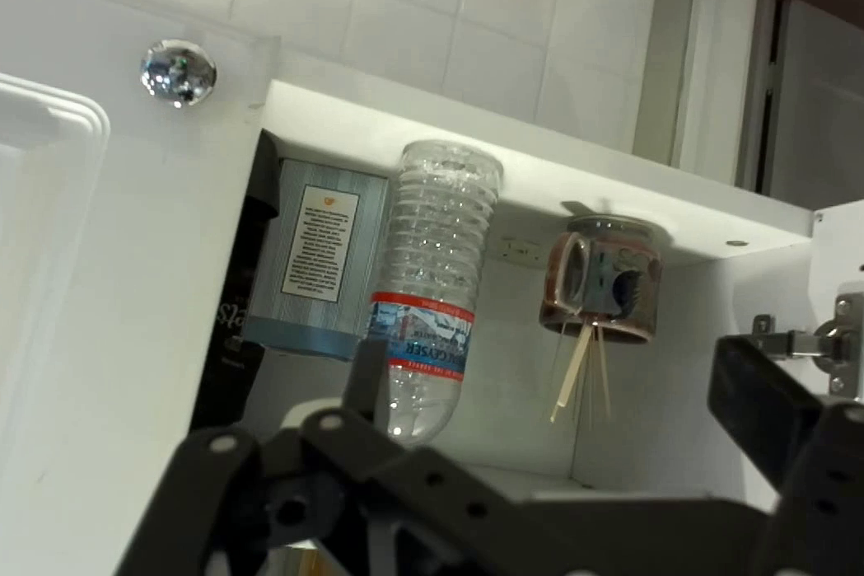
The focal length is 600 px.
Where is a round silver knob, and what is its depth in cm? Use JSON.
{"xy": [179, 70], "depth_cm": 26.5}
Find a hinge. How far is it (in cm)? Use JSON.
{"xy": [830, 346], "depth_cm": 37.5}
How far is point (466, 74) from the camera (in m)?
0.655
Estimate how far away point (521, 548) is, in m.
0.075
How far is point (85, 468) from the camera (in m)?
0.252
